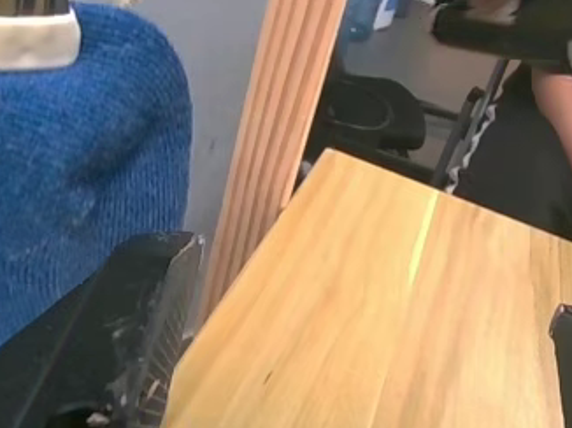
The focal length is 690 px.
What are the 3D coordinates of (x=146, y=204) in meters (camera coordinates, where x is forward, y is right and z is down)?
(0.117, -0.023, -0.001)

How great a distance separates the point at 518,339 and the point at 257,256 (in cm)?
15.3

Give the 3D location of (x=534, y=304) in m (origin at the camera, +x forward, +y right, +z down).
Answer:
(0.404, 0.148, 0.054)

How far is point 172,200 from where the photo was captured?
4.73 inches

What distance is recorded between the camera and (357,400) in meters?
0.319

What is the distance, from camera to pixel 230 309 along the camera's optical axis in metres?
0.351

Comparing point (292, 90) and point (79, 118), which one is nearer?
point (79, 118)

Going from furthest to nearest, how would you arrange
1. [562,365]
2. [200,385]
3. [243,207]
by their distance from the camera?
1. [243,207]
2. [200,385]
3. [562,365]

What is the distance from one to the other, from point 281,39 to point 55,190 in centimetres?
28.2

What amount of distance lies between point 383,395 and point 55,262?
244 millimetres

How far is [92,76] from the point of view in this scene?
0.104m

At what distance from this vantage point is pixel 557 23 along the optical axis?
0.380 feet

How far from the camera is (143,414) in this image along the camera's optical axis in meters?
0.068

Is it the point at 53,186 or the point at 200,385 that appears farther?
the point at 200,385

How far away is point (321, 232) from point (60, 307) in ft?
1.159

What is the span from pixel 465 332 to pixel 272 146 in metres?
0.151

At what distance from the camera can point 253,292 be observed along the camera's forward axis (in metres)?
0.368

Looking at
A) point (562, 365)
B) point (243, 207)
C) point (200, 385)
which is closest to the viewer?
point (562, 365)

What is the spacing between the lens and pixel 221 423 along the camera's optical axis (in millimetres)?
292

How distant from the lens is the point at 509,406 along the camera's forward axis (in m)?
0.328

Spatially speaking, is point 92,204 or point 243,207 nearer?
point 92,204

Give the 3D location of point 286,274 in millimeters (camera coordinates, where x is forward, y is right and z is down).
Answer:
(385, 1, 34)

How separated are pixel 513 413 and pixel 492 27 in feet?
0.830
